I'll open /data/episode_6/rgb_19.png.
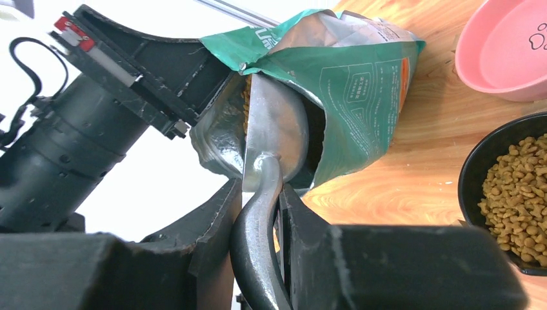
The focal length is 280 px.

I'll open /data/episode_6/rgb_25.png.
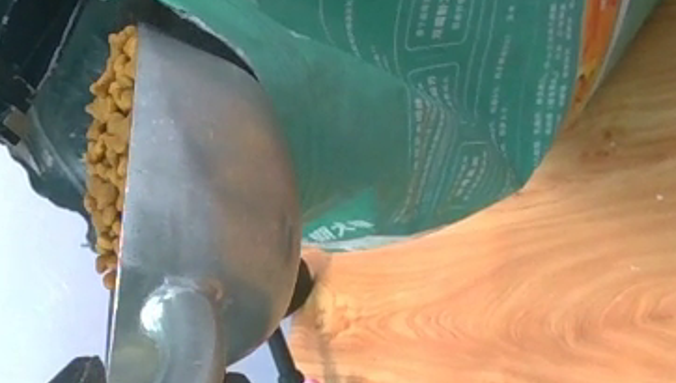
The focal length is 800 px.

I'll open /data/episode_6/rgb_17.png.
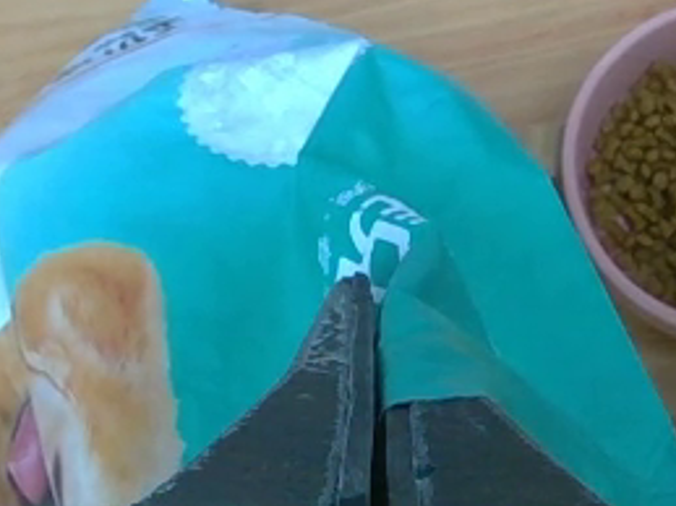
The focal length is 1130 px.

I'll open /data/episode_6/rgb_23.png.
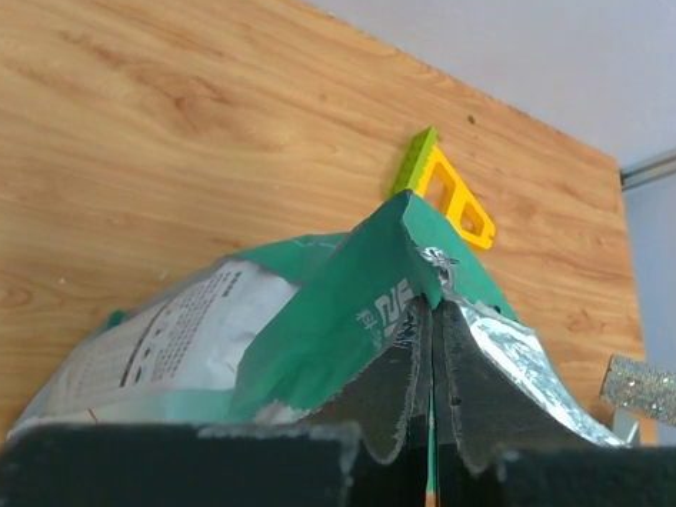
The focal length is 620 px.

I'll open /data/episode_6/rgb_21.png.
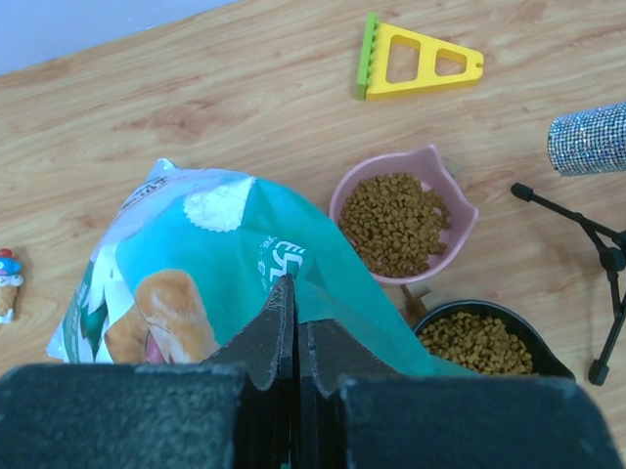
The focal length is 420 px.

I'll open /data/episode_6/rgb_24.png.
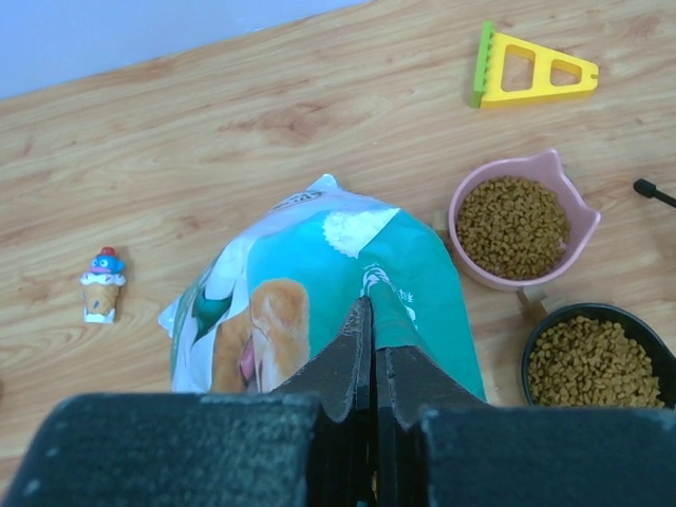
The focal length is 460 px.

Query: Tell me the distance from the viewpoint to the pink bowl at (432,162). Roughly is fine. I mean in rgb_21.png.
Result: Around 402 millimetres.
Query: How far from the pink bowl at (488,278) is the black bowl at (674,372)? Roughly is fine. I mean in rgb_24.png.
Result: ~168 millimetres
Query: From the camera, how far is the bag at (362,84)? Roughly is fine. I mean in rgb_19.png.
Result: Somewhere near 279 millimetres.
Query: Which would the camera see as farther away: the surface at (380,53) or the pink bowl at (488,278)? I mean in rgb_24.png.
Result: Farther: the surface at (380,53)
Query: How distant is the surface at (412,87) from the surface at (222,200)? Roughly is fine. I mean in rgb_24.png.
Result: About 256 millimetres apart.
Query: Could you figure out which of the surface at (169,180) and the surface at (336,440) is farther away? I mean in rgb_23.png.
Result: I think the surface at (169,180).
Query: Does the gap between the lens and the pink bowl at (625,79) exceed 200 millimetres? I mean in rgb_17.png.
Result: Yes
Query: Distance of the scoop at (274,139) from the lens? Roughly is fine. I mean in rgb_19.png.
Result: Close to 158 millimetres.
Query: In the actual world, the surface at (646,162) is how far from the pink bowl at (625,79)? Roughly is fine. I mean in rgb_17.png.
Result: Best guess: 33 millimetres.
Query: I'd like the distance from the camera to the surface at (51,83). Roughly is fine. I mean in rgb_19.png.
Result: Depth: 631 millimetres.
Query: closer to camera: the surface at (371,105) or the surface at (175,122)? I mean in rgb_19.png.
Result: That would be the surface at (175,122).
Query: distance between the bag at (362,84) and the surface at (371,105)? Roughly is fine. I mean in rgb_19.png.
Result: Looks like 29 millimetres.
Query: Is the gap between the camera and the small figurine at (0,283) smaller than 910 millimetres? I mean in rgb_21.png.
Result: Yes
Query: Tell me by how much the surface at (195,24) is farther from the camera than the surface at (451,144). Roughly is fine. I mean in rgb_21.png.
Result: 71 millimetres, approximately.
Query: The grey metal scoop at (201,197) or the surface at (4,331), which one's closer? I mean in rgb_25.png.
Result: The grey metal scoop at (201,197) is nearer the lens.
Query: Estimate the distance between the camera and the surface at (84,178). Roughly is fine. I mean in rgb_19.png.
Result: Depth: 191 millimetres.
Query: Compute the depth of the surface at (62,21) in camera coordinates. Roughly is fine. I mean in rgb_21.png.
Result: 499 millimetres, roughly.
